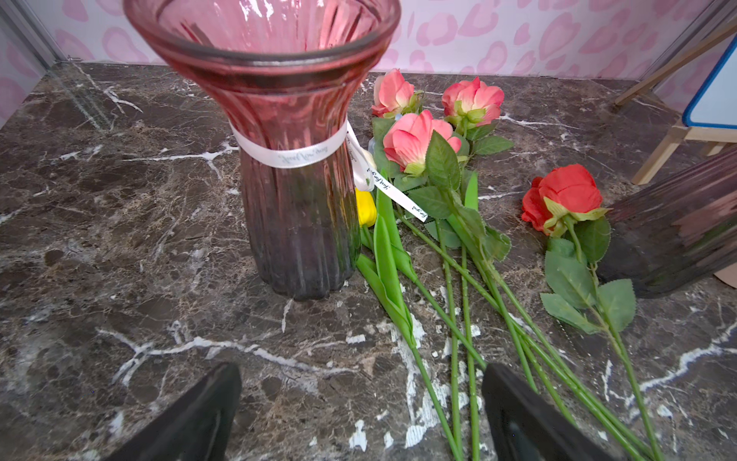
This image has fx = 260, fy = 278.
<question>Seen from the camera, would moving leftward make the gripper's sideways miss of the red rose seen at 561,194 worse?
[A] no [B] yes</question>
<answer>B</answer>
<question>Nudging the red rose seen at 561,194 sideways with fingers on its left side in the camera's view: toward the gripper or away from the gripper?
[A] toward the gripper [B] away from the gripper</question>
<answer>B</answer>
